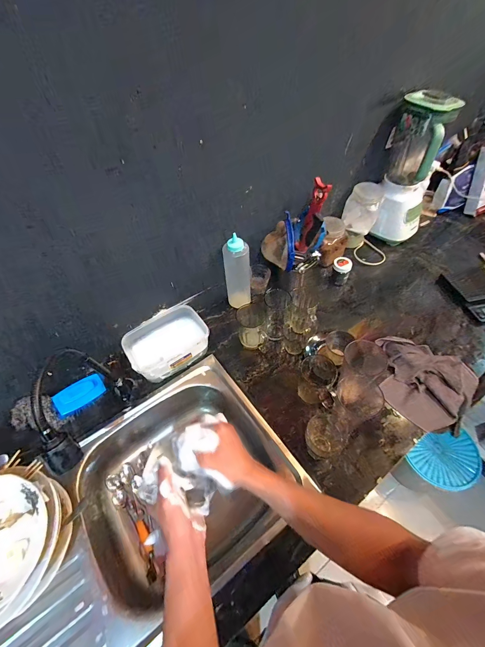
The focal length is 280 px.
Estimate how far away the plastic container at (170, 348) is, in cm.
74.6
